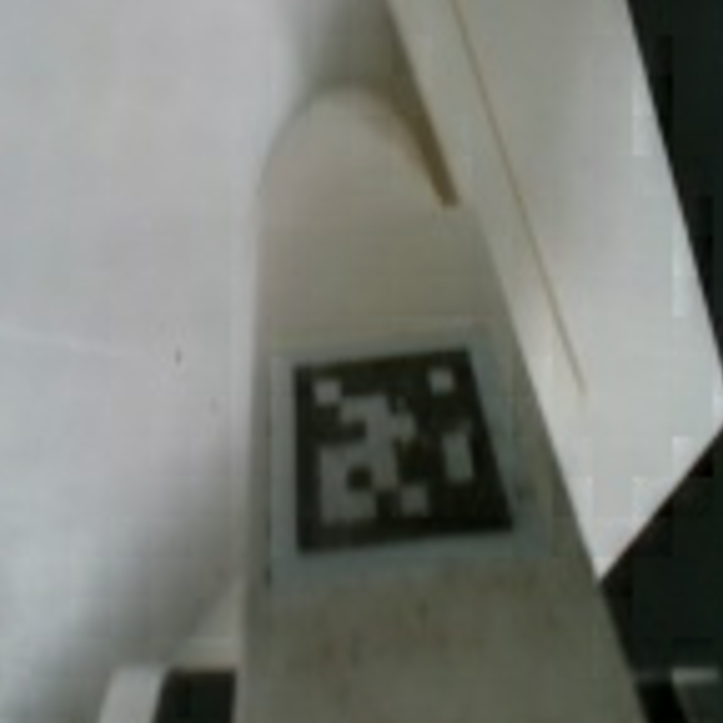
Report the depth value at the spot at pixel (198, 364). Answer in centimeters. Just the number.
14.3
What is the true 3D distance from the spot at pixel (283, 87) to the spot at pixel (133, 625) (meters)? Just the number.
0.066
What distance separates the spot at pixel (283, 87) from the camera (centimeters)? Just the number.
13.3
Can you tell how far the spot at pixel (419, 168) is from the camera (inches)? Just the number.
5.0
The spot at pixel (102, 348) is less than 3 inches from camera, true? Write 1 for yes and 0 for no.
0
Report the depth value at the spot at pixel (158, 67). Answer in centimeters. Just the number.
12.9
